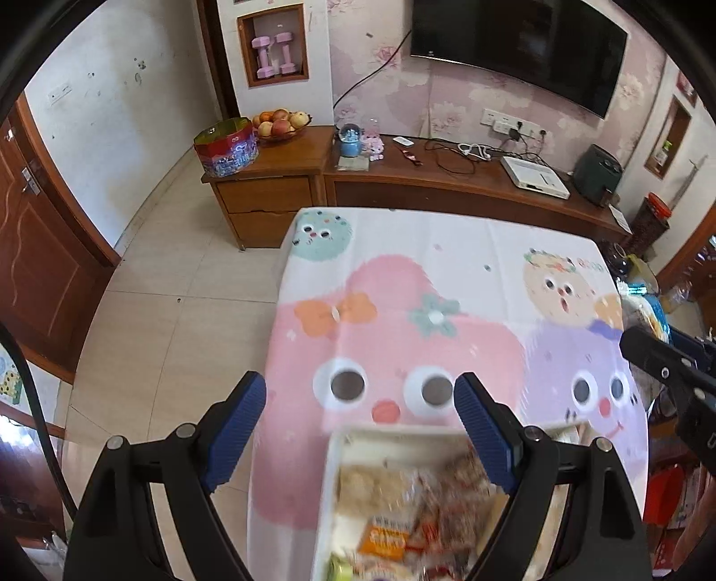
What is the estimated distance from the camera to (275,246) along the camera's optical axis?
1.28 meters

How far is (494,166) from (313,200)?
0.88 meters

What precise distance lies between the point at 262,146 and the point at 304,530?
122.0 cm

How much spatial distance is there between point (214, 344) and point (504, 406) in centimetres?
116.9

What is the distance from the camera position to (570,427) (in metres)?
0.22

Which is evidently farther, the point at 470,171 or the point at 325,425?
the point at 470,171

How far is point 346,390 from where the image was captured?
0.32 metres

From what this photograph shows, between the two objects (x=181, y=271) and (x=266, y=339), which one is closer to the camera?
(x=266, y=339)

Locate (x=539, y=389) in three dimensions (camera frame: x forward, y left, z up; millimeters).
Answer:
(307, -254, -119)

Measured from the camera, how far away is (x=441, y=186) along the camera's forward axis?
1.02 meters

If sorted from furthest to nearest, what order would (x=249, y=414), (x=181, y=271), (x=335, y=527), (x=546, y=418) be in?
(x=181, y=271), (x=546, y=418), (x=335, y=527), (x=249, y=414)

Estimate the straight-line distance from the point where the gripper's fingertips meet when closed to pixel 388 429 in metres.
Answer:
0.12

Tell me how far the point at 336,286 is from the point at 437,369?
0.594ft

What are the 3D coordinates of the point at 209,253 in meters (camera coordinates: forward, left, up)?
(1.302, 0.783, 0.266)

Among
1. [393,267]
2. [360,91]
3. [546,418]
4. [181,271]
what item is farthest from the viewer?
[181,271]

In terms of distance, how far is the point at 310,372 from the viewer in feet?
1.09

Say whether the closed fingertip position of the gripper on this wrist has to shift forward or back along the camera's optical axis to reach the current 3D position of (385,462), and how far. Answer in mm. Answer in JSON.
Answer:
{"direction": "forward", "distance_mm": 141}

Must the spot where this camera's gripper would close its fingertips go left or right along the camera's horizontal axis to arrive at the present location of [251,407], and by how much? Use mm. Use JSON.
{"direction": "left", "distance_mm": 42}

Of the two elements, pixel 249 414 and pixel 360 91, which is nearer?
pixel 249 414

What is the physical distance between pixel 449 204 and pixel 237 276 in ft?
3.36

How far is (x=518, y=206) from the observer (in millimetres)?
1026

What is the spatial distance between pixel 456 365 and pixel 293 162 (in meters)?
0.89

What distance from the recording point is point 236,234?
47.09 inches

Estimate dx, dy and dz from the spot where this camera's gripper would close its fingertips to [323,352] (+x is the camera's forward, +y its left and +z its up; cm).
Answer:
(21.5, 4.2, -2.9)

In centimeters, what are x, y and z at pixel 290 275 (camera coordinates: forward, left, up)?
(40.7, 10.0, 4.2)

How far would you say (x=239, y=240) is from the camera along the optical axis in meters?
1.23

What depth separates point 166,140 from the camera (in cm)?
153.9
